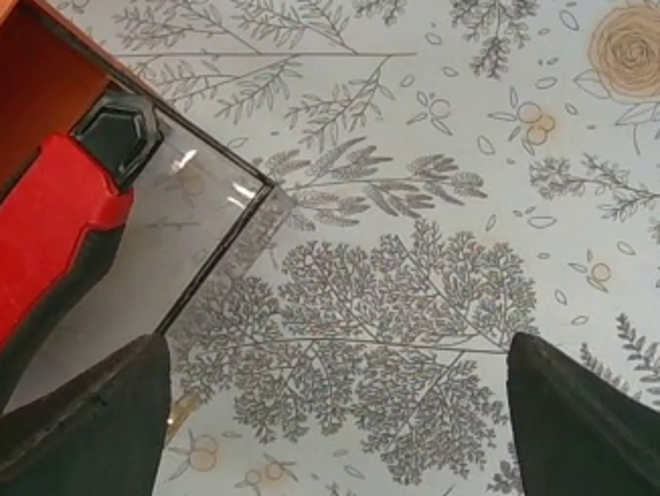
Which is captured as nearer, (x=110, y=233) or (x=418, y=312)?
(x=110, y=233)

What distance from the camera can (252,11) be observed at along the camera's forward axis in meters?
0.33

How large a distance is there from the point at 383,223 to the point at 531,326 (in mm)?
74

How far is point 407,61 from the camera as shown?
33.0cm

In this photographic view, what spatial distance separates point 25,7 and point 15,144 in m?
0.07

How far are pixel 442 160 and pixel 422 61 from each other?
4.2cm

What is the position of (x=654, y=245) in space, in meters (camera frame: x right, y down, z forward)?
(0.134, -0.001, 0.324)

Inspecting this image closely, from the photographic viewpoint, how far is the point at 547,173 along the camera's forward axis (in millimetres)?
326

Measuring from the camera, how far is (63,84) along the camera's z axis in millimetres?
254

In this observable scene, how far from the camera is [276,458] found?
0.33 m

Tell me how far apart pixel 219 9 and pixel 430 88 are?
0.09 m

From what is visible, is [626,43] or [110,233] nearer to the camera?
[110,233]

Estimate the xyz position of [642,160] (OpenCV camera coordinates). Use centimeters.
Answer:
(12.9, -3.6, 32.5)

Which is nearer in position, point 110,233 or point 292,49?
point 110,233

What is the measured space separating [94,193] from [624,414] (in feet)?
0.45

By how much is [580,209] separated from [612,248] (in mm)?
21

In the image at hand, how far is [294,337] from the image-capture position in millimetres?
330

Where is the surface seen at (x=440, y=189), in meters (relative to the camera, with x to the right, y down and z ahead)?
(0.046, -0.024, 0.328)

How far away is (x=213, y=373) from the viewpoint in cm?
33.1

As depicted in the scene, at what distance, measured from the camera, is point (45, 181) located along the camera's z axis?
0.645 ft

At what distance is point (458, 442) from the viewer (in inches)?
12.83
